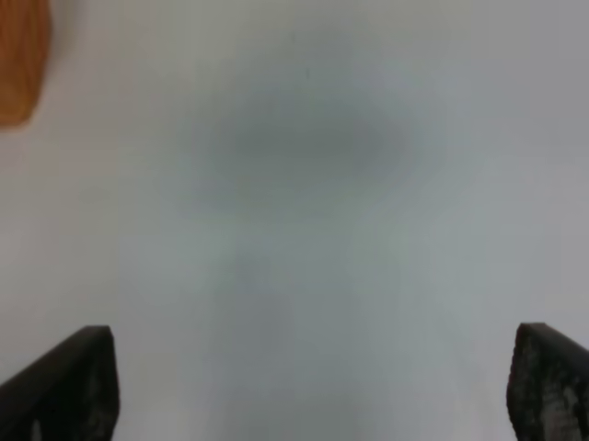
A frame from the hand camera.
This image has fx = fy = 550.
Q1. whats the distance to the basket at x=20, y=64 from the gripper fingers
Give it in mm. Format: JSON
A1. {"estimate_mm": 375}

